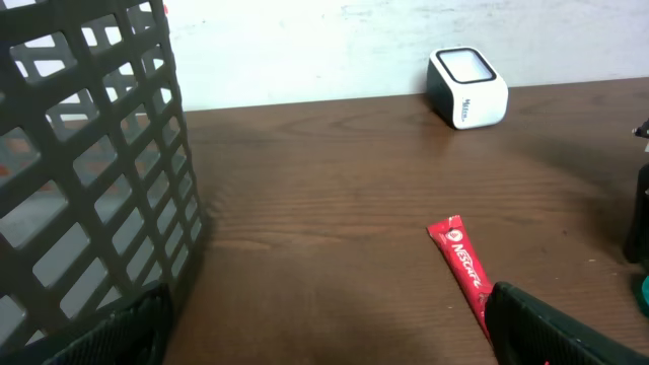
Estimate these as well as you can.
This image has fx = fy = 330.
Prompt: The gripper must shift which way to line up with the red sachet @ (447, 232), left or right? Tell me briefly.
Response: Right, judging by the image.

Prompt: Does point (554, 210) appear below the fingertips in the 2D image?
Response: No.

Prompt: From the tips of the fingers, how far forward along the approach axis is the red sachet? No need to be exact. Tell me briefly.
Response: I'd say 0.19 m.

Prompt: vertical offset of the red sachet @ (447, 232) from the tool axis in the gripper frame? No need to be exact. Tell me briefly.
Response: It's 0.11 m down.

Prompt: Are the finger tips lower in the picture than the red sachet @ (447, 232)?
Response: Yes.

